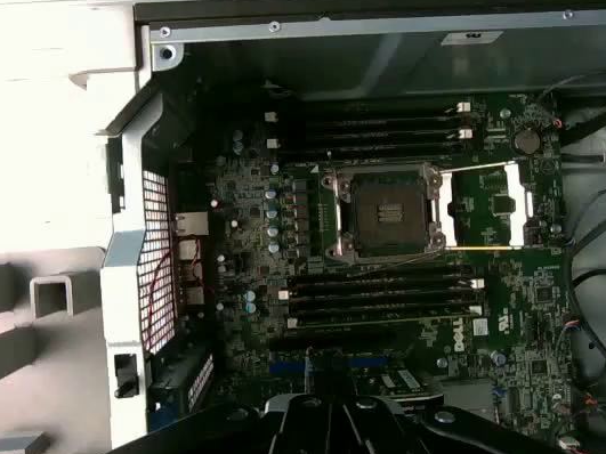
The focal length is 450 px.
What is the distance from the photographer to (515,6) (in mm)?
209

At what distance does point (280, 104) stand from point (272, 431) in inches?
11.10

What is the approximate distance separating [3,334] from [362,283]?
27.2 cm

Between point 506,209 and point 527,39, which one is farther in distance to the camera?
point 506,209

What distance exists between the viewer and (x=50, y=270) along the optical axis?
0.366m

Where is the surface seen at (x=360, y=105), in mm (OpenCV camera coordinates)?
(45, -96, 356)

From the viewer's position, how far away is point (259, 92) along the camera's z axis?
0.324m

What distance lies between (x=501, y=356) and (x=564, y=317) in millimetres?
62

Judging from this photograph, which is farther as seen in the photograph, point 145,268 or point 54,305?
point 54,305

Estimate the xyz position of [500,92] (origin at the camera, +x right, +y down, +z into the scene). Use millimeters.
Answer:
(159, -108, 361)

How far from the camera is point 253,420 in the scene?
10.1 cm

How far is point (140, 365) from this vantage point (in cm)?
20.4

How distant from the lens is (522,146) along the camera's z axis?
0.354 metres

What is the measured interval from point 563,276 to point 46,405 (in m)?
0.431

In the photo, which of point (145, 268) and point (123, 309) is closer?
point (123, 309)

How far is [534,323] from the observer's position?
35.9cm

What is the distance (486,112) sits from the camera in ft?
1.180

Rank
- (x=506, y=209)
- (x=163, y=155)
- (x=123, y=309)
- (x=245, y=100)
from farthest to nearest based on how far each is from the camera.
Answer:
(x=506, y=209) > (x=245, y=100) > (x=163, y=155) > (x=123, y=309)

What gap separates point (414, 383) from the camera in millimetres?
304

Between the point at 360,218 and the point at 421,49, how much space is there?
13.7 centimetres

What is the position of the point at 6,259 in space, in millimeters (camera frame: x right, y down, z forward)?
(-242, 27, 367)

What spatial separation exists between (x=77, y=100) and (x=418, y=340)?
0.338m

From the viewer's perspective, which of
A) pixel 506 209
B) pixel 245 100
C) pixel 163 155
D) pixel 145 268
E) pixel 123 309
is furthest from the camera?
pixel 506 209
